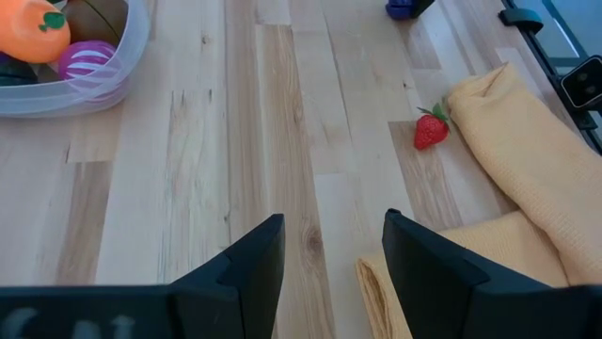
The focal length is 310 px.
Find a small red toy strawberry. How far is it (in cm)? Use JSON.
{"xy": [431, 123], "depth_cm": 29.3}
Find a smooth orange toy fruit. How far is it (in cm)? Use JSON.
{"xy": [34, 27], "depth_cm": 23.2}
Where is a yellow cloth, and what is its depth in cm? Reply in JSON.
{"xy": [540, 163], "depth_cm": 29.8}
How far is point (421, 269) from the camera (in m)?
0.076
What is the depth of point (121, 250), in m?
0.236
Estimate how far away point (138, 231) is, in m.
0.244
